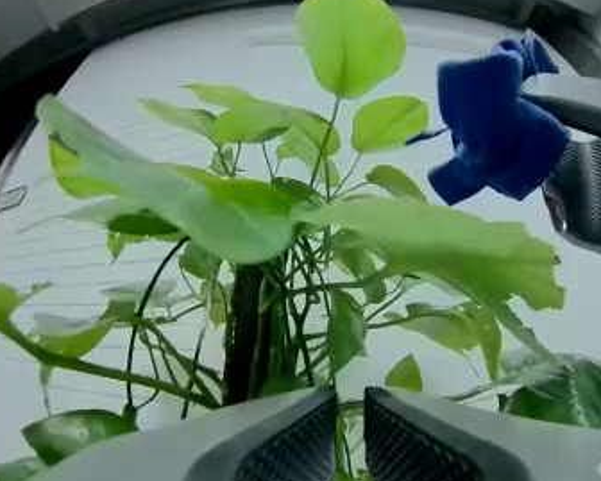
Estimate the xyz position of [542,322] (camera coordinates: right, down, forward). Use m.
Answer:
(0.708, 0.240, 0.578)

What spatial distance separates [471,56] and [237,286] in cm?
174.3

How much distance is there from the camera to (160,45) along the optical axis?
1455mm

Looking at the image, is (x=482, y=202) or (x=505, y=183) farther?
(x=482, y=202)

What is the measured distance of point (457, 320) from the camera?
295 millimetres

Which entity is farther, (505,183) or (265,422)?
(505,183)

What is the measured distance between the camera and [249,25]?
1425 mm

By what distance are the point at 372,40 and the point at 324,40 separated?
0.167ft

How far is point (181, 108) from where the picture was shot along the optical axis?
1.239 feet

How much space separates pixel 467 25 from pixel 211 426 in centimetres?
233.9

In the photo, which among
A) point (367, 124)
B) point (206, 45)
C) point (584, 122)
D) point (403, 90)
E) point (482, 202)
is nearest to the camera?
point (584, 122)

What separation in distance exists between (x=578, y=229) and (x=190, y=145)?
109.2cm

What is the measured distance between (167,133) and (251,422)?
118.5 cm

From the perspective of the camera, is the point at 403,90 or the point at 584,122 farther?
the point at 403,90

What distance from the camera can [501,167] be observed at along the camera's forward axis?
0.477 feet

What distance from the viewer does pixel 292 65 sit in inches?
45.72

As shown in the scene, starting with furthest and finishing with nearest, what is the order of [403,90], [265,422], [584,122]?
[403,90] > [584,122] > [265,422]

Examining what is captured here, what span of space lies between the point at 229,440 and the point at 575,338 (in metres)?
1.009

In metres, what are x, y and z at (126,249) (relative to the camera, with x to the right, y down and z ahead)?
(-0.554, 0.022, 0.804)

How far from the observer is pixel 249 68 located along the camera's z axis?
1176mm

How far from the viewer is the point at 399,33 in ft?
0.666

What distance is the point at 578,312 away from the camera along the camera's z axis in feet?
1.869

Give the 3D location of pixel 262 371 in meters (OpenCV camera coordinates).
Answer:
(-0.047, 0.147, 0.288)
